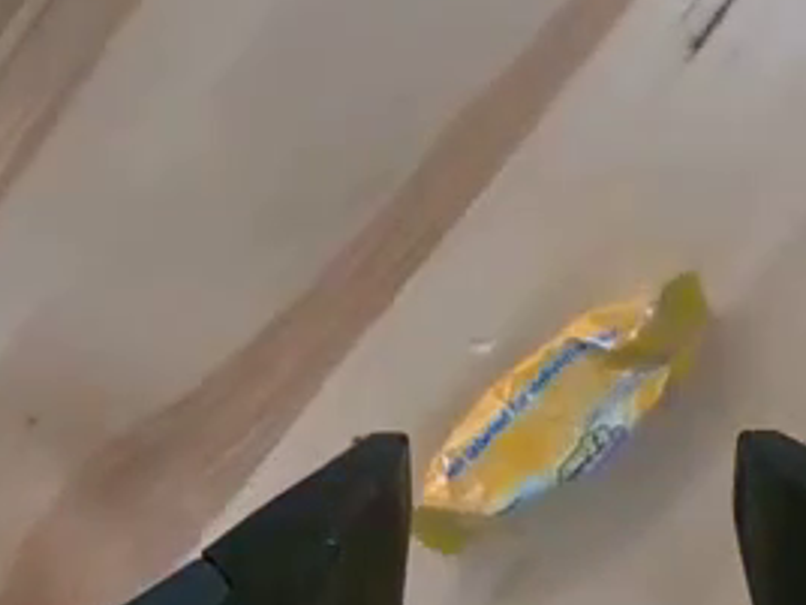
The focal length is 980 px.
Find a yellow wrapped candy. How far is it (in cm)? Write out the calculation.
Position in the image: (557, 404)
Endpoints: (520, 358), (599, 461)
Size in pixels = √((599 − 520)² + (461 − 358)²) = 130 px
Real size ≈ 2.0 cm
Depth = focal length × real size ÷ size in pixels = 980 × 2.0 ÷ 130 = 15.1 cm
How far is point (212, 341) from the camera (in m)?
0.158
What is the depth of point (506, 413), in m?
0.150
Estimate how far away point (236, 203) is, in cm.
15.5
